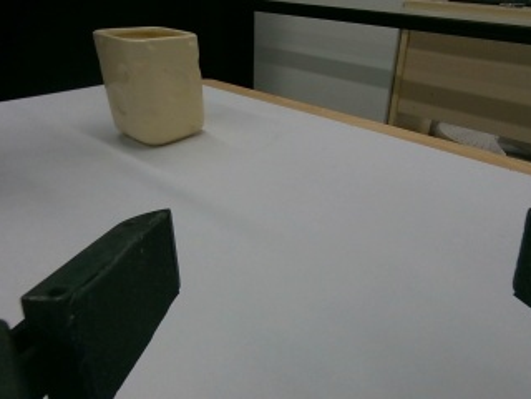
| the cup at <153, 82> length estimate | 136 mm |
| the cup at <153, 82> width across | 96 mm |
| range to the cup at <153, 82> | 358 mm |
